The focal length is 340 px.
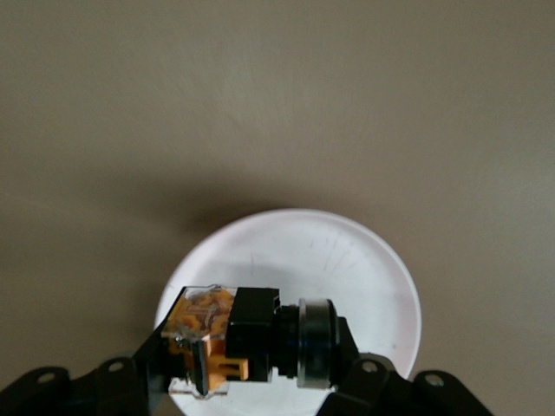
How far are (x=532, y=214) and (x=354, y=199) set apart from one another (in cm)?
14.0

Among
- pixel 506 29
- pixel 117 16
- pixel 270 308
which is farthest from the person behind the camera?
pixel 506 29

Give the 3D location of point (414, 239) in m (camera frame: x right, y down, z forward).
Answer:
(0.099, 0.022, 0.248)

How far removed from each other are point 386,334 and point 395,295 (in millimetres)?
34

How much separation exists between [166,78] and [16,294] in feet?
0.59

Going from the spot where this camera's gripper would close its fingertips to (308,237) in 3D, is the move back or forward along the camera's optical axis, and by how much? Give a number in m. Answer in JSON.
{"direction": "forward", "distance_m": 0.071}

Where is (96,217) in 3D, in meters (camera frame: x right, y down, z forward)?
(-0.123, 0.005, 0.224)

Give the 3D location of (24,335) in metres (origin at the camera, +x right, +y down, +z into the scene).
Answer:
(-0.180, 0.089, 0.235)

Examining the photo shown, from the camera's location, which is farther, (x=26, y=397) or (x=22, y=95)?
(x=22, y=95)

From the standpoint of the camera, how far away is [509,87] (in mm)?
233

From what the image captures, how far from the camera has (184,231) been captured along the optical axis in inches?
9.09

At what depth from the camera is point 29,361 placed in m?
0.24

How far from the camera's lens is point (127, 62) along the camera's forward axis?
208 millimetres

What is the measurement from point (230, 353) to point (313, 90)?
170 mm

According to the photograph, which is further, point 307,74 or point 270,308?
point 307,74

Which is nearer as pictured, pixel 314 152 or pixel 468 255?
pixel 314 152

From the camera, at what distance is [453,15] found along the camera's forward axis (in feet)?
0.72

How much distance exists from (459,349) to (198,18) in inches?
12.20

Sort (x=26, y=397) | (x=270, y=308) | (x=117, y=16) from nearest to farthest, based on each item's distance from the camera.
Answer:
1. (x=26, y=397)
2. (x=270, y=308)
3. (x=117, y=16)

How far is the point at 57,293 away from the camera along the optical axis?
23.1 cm

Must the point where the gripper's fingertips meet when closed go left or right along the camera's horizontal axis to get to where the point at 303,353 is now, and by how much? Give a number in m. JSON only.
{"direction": "right", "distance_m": 0.020}

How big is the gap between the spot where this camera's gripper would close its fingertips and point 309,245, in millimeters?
87

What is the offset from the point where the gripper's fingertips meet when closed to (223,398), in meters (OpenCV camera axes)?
(-0.032, 0.083, 0.087)

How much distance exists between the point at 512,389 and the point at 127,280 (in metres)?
0.32

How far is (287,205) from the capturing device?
23.4 cm

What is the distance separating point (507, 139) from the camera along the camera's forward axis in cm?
24.0

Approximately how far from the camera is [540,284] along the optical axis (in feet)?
0.87
